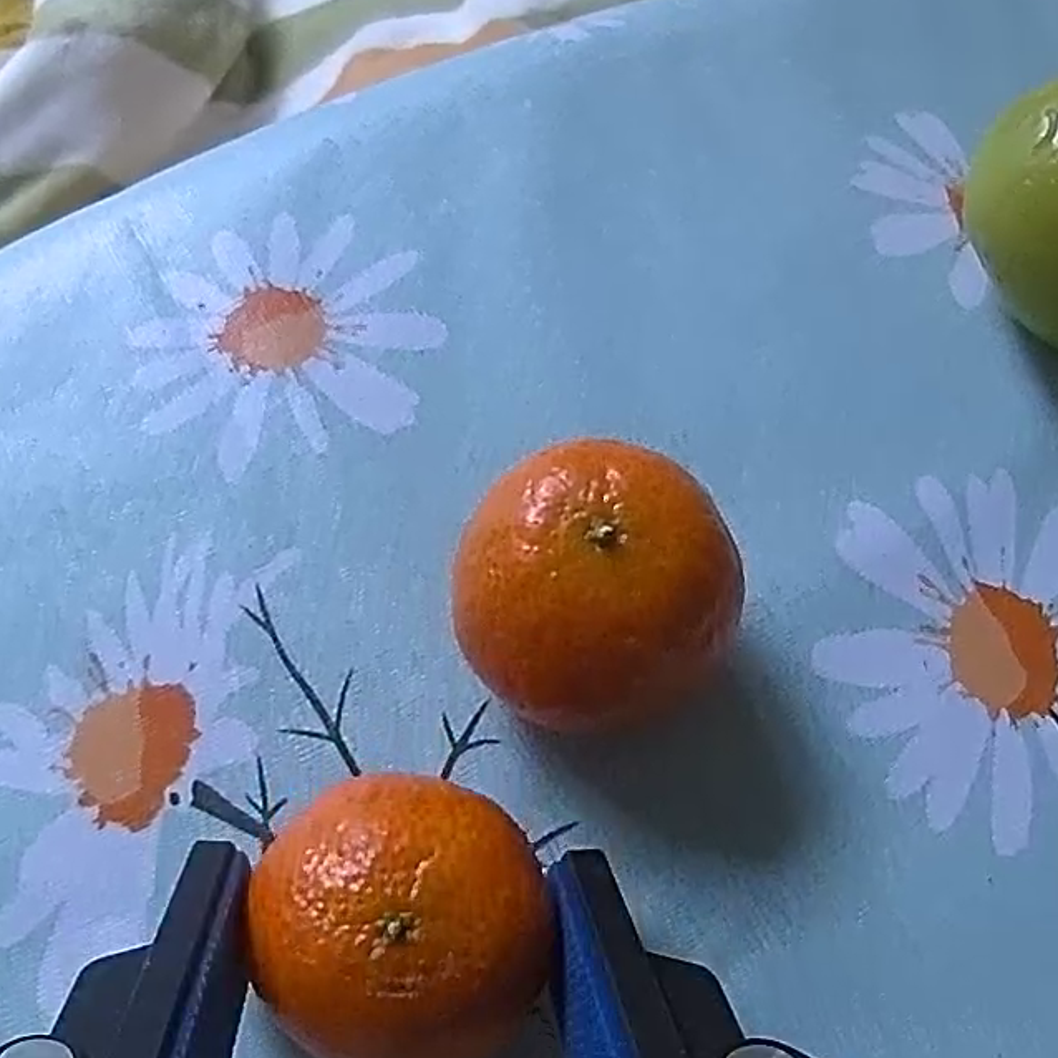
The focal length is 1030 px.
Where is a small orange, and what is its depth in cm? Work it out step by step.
Location: (596, 569)
Opposite edges: (465, 652), (720, 517)
Span in the image = √((720 - 465)² + (652 - 517)²) = 289 px
Actual span ≈ 3.5 cm
Distance from the camera = focal length × actual span / span in the image = 1030 × 3.5 / 289 = 12.5 cm
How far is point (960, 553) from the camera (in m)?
0.15
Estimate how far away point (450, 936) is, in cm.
10.2
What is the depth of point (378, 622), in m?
0.15
